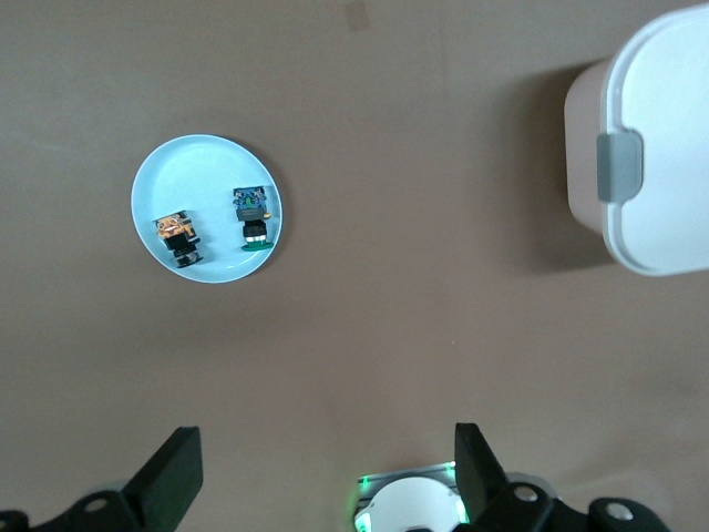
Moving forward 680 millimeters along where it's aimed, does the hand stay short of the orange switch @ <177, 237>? No
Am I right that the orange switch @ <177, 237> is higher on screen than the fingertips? Yes
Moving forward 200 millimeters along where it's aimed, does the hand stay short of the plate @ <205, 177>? Yes
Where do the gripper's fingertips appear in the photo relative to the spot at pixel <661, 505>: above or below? Above
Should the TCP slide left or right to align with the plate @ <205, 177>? Left
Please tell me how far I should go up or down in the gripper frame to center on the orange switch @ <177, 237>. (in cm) 7.1 centimeters up
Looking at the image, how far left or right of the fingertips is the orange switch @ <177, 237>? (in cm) 21.4 centimeters left
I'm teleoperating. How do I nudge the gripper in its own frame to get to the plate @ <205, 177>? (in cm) 18.0 centimeters left / 14.5 centimeters up / 38.1 centimeters forward
